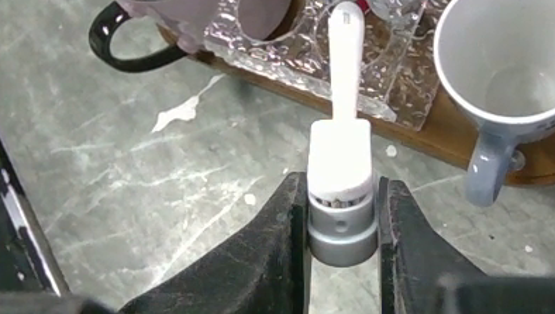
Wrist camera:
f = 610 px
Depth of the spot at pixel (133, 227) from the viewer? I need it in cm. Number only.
42.4
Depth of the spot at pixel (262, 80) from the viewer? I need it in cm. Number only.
38.4
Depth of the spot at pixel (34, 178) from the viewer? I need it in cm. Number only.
46.3
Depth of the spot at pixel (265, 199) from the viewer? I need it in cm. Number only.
39.2
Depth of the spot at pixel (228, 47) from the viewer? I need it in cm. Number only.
30.2
